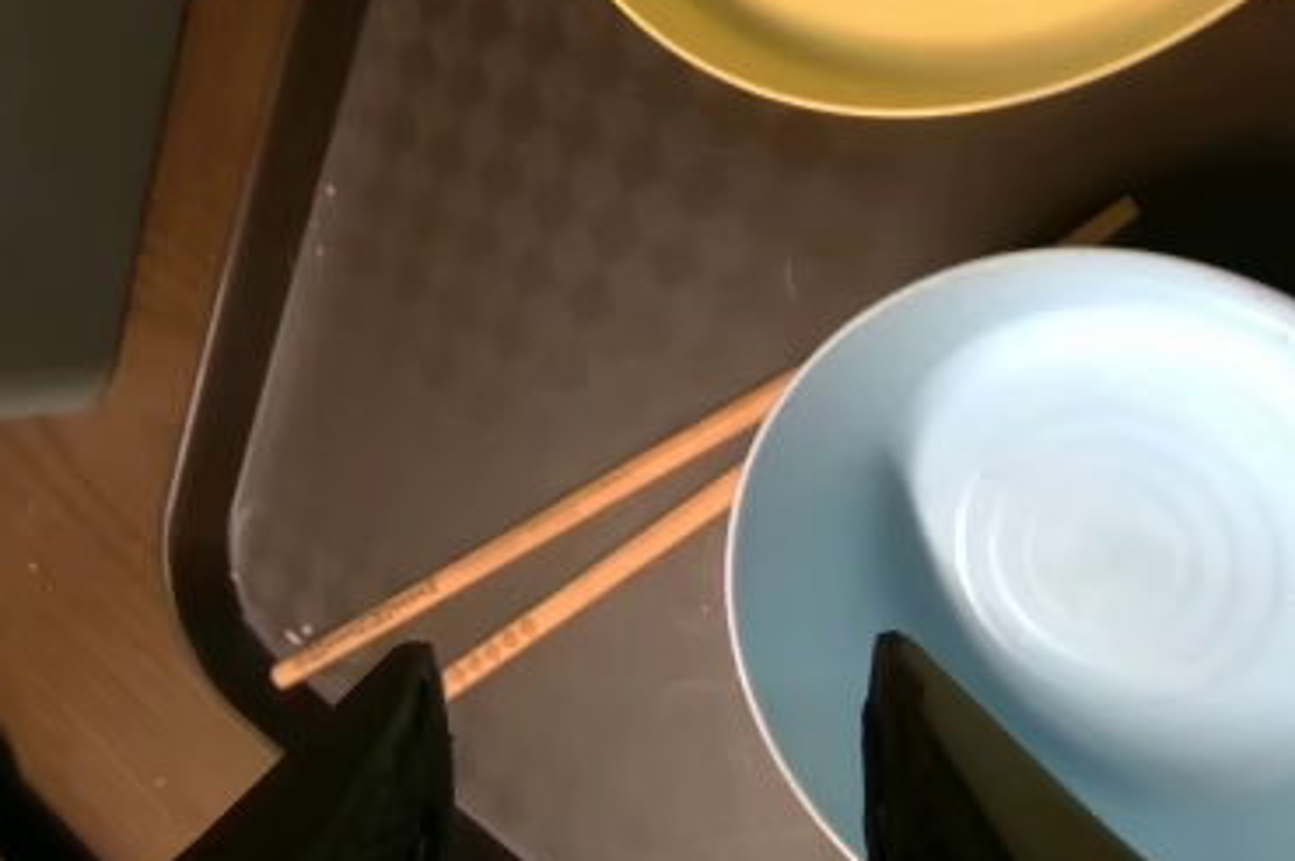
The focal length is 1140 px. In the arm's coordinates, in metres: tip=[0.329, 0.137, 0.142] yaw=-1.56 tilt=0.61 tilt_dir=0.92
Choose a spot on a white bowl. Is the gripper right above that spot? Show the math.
White bowl: at (1107, 481)
Spot straight below the gripper: (998, 453)
Offset right in the picture ≈ 0.020 m
Offset up in the picture ≈ -0.003 m
Picture right, in the arm's axes = (cos(yaw), sin(yaw)) = (cos(-1.56), sin(-1.56)) = (0.011, -1.000)
Picture up, in the arm's axes = (-sin(yaw), cos(yaw)) = (1.000, 0.011)
Move = offset right × picture right + offset up × picture up = 0.020 × (0.011, -1.000) + (-0.003) × (1.000, 0.011) = (-0.003, -0.020) m
New position = tip + move = (0.329, 0.137) + (-0.003, -0.020) = (0.326, 0.117) m
Distance to move = √((-0.003)² + (-0.020)²) = 0.02022 m
Lined up (within 0.02 m)? 0.02022 ≥ 0.02, so no
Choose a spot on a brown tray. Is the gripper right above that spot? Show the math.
Brown tray: at (561, 236)
Spot straight below the gripper: (998, 453)
Offset right in the picture ≈ -0.105 m
Offset up in the picture ≈ 0.042 m
Picture right, in the arm's axes = (cos(yaw), sin(yaw)) = (cos(-1.56), sin(-1.56)) = (0.011, -1.000)
Picture up, in the arm's axes = (-sin(yaw), cos(yaw)) = (1.000, 0.011)
Move = offset right × picture right + offset up × picture up = -0.105 × (0.011, -1.000) + 0.042 × (1.000, 0.011) = (0.041, 0.105) m
New position = tip + move = (0.329, 0.137) + (0.041, 0.105) = (0.370, 0.242) m
Distance to move = √(0.041² + 0.105²) = 0.113 m
Lined up (within 0.02 m)? 0.113 ≥ 0.02, so no
